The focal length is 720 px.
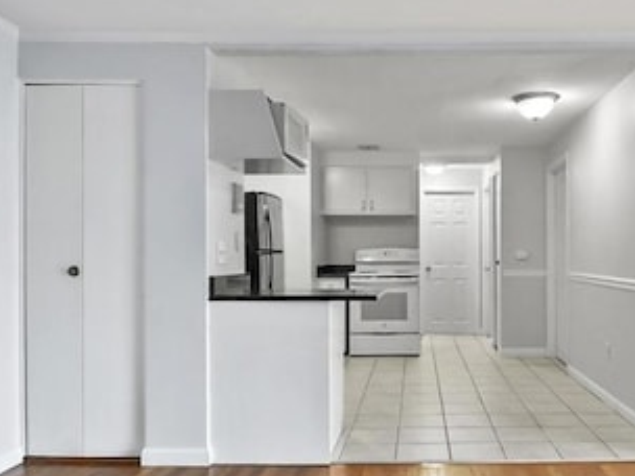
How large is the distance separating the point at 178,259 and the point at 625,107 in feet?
9.97

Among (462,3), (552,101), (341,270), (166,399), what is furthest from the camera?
(341,270)

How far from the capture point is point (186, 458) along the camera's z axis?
12.7 ft

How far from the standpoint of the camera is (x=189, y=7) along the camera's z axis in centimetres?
350

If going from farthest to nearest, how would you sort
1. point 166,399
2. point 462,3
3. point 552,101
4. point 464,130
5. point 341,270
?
point 341,270 → point 464,130 → point 552,101 → point 166,399 → point 462,3

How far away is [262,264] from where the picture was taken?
496cm

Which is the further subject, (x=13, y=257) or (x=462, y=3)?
(x=13, y=257)

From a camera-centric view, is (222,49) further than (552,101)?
No

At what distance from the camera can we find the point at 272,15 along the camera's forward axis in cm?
358

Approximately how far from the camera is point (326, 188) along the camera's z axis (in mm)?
8356

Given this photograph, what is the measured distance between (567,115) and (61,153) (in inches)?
157

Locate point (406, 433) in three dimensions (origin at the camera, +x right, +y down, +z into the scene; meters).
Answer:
(0.55, 1.20, 4.36)

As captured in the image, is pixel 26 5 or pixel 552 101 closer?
pixel 26 5

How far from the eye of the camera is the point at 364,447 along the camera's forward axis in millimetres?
4063

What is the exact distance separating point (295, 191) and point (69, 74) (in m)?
3.55

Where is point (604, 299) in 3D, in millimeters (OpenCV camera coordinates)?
(2136, 458, 5088)

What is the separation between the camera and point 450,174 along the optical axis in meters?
10.0

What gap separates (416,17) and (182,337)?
2025 millimetres

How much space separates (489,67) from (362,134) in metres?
2.64

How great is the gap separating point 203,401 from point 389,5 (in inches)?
87.1

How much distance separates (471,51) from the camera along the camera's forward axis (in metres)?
3.75

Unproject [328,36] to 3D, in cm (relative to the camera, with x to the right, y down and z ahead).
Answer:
(7, -105, 379)

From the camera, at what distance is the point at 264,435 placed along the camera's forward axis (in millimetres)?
3850
